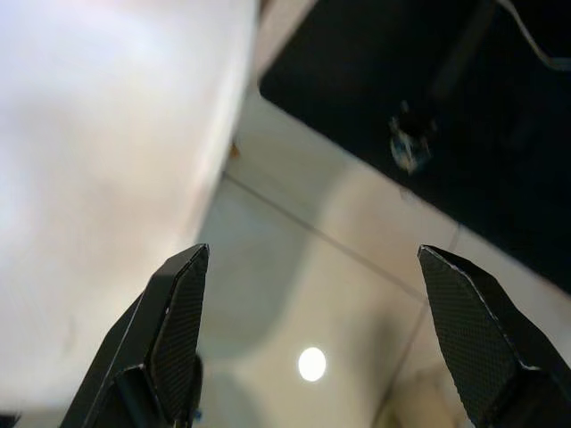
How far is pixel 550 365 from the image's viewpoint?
67 millimetres

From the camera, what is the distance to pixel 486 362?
77 millimetres

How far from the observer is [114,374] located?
66 mm

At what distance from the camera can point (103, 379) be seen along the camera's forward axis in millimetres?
66

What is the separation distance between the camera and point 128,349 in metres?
0.07

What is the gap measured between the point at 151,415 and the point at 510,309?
0.258 ft

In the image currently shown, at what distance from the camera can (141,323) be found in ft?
0.25

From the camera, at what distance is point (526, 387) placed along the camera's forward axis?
6.8 centimetres

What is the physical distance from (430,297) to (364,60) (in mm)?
841

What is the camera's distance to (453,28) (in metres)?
0.86

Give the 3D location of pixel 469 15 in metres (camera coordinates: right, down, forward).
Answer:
(0.443, -0.464, 0.860)

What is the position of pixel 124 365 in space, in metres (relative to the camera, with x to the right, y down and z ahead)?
(-0.030, 0.030, 0.067)

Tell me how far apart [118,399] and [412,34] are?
3.174ft

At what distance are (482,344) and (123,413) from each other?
0.07 meters

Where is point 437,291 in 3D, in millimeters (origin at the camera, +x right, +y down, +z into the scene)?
(43, 24, 103)

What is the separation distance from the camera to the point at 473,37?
0.86m

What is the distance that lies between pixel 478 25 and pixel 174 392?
3.405ft

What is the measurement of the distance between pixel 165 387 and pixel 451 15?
1.02 m
